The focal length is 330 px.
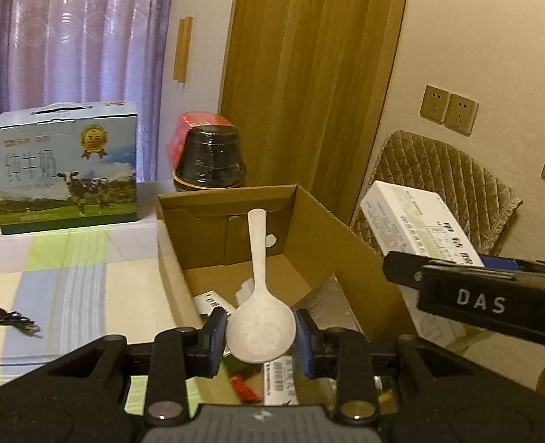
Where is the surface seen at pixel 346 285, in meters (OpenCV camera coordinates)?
(0.095, 0.082, 0.410)

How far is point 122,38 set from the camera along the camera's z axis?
3.659 ft

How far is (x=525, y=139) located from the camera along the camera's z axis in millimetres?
547

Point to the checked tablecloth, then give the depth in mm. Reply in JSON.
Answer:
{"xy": [48, 273], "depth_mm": 405}

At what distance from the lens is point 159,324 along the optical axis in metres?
0.38

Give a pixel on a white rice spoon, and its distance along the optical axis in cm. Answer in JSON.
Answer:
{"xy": [258, 304], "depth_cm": 16.7}

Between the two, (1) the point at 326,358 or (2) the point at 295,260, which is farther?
(2) the point at 295,260

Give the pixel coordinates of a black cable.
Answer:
(13, 322)

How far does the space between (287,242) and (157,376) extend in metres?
0.47

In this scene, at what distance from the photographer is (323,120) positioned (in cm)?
84.4

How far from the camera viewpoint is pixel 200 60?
80.9 cm

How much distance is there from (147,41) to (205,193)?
112.6 centimetres

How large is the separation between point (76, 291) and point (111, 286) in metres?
0.05

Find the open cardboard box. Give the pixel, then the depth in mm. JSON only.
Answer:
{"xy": [339, 238], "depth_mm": 414}

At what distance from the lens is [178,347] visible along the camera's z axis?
89 mm

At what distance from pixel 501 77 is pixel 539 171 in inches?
9.03

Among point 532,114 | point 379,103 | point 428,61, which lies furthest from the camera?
point 379,103

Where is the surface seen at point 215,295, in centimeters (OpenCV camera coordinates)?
(-6.9, 8.9, 38.7)

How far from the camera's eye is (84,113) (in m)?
0.45

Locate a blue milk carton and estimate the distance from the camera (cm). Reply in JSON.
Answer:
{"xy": [61, 176], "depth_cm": 45.7}

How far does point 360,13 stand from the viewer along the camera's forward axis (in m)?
0.72

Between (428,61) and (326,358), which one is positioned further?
(428,61)
